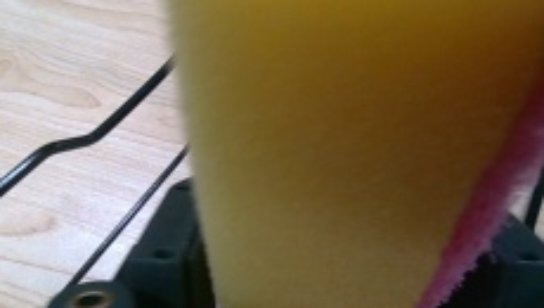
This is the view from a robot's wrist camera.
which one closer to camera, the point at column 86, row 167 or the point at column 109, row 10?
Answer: The point at column 86, row 167, I think.
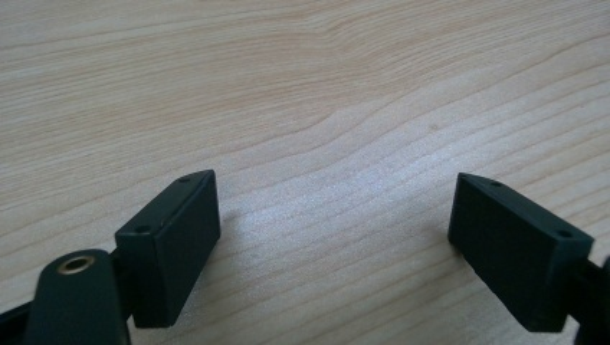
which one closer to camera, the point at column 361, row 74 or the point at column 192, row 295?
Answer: The point at column 192, row 295, I think.
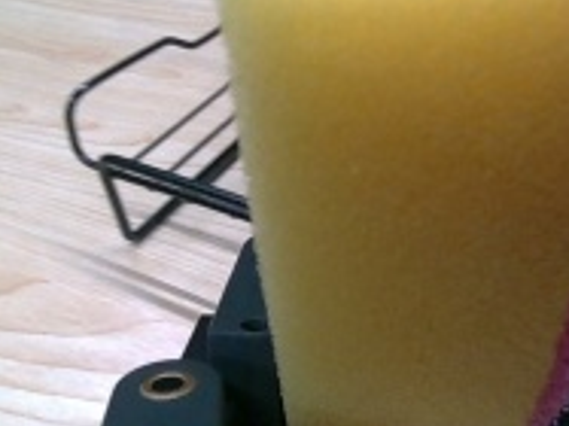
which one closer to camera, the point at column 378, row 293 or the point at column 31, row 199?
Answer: The point at column 378, row 293, I think.
